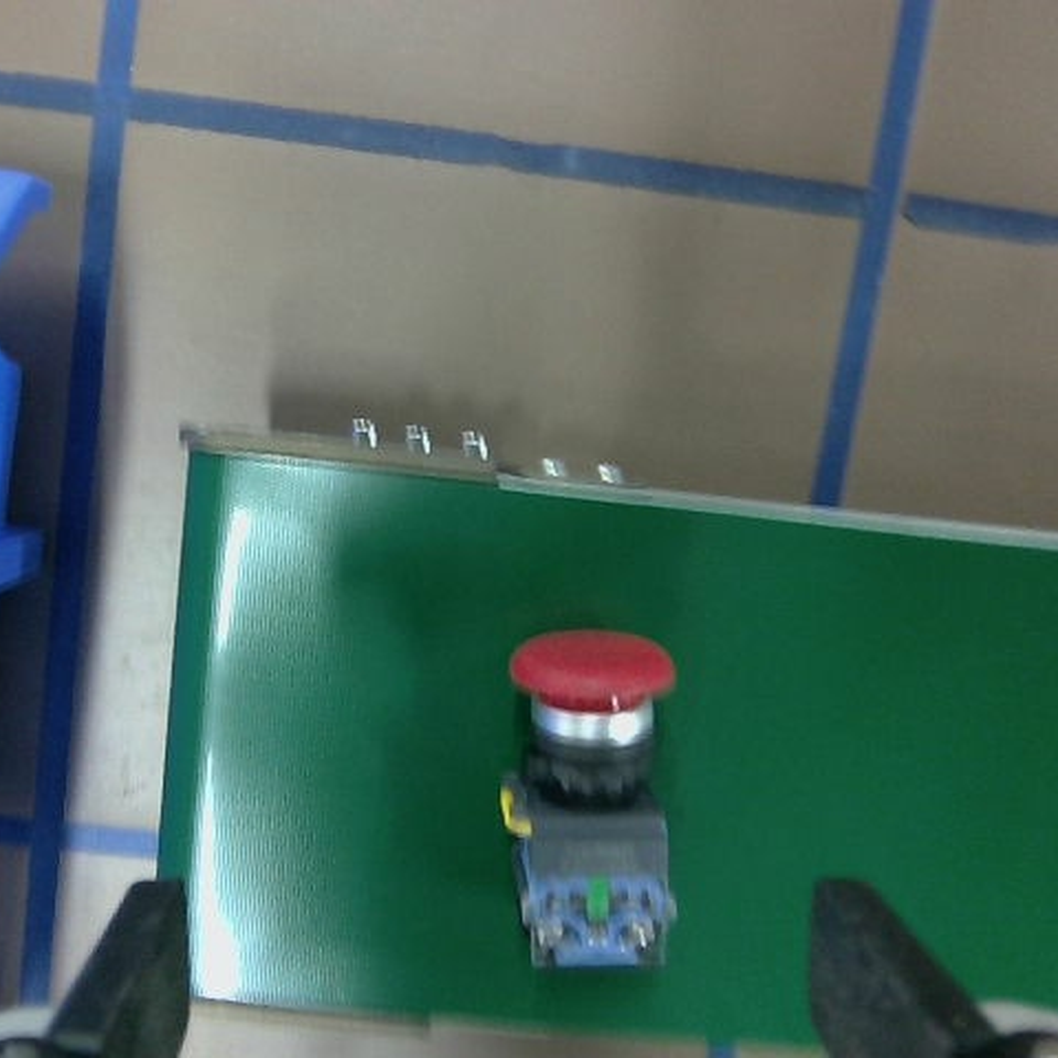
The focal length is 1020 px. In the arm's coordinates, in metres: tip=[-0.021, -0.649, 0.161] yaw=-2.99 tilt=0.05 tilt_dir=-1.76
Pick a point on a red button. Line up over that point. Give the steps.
Red button: pixel (587, 671)
Going straight down, the gripper lands at: (472, 725)
Error right in the image ≈ 0.029 m
Error up in the image ≈ 0.016 m
Image right, in the arm's axes = (cos(yaw), sin(yaw)) = (cos(-2.99), sin(-2.99)) = (-0.989, -0.151)
Image up, in the arm's axes = (-sin(yaw), cos(yaw)) = (0.151, -0.989)
Move = error right · image right + error up · image up = 0.029 · (-0.989, -0.151) + 0.016 · (0.151, -0.989) = (-0.026, -0.020) m
New position = tip + move = (-0.021, -0.649) + (-0.026, -0.020) = (-0.047, -0.669) m
Length of the move = √((-0.026)² + (-0.020)²) = 0.033 m
Lined up already (within 0.02 m)? 0.033 ≥ 0.02, so no
